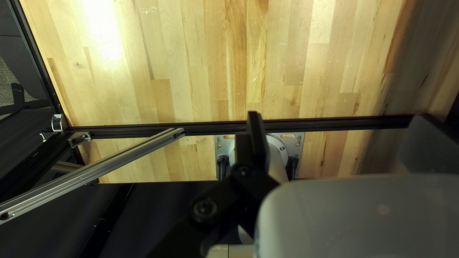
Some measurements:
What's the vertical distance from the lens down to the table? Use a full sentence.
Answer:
The lens's height over the table is 0.449 metres.
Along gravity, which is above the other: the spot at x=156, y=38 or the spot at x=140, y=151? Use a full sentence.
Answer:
Of the spot at x=156, y=38 and the spot at x=140, y=151, the spot at x=140, y=151 is higher.
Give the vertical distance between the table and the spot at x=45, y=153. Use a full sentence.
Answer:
The spot at x=45, y=153 is 0.088 metres above the table.
